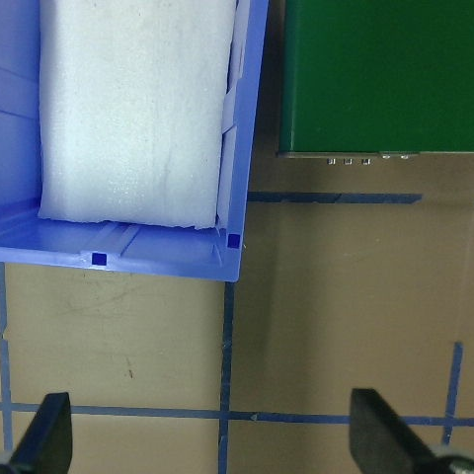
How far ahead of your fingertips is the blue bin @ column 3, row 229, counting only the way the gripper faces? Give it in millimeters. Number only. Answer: 208
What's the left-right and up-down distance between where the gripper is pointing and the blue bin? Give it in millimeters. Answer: 147 left / 41 up
